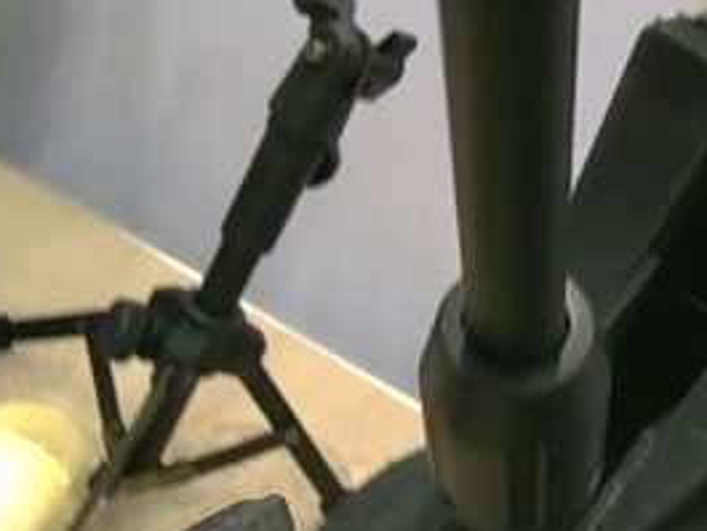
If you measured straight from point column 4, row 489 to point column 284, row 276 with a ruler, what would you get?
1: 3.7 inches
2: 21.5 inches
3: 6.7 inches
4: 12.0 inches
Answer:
4: 12.0 inches
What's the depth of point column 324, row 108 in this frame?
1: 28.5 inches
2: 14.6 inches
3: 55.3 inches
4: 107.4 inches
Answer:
2: 14.6 inches
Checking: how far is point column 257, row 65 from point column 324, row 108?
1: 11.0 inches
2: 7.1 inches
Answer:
1: 11.0 inches
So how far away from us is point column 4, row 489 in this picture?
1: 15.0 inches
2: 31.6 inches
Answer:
1: 15.0 inches
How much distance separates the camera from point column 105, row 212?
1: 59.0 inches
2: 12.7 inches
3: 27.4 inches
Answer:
3: 27.4 inches
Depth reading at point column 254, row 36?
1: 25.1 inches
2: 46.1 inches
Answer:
1: 25.1 inches
